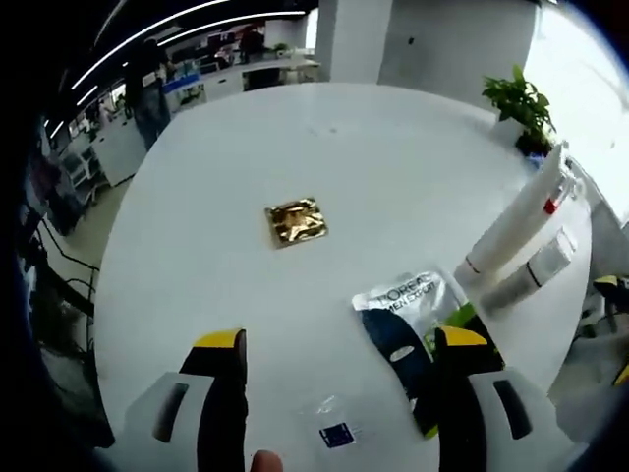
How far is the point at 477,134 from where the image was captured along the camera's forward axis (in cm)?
55.4

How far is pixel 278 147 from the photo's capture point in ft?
1.120

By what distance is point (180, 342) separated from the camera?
0.144m

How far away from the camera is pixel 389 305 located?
0.183 metres

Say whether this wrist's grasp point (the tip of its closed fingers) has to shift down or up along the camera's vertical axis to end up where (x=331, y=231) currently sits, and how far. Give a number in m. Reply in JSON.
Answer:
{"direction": "up", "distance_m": 0.063}

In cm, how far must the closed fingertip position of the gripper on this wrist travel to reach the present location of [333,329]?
5.4

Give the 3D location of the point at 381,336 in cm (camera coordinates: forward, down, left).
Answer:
(16.6, 8.2, -4.2)

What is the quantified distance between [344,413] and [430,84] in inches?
122.71

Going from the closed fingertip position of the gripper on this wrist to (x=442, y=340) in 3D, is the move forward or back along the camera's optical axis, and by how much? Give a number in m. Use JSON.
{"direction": "back", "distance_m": 0.043}

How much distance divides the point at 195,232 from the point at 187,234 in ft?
0.041

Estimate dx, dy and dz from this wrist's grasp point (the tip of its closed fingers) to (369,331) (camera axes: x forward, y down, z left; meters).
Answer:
(0.044, 0.027, -0.033)

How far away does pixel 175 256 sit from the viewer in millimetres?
198

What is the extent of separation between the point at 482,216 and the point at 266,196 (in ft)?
1.088

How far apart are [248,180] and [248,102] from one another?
1.567 ft

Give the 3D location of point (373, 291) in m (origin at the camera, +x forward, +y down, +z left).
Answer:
(0.192, 0.047, -0.038)

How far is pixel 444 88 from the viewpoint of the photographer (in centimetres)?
180.2

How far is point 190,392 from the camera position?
0.149 feet

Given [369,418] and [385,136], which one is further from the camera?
[385,136]

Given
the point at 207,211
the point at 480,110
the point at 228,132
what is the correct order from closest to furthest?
the point at 207,211 → the point at 228,132 → the point at 480,110

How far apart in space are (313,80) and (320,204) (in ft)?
9.336

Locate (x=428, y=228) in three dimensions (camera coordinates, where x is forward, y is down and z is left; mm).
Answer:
(248, -18, -122)

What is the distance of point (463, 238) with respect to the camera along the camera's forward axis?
244mm

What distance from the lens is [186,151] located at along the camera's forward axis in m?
0.341

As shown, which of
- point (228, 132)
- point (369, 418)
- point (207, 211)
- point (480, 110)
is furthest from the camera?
point (480, 110)

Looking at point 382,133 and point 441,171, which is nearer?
point 441,171

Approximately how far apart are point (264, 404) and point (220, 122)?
60.5 cm

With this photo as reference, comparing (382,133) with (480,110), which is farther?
(480,110)
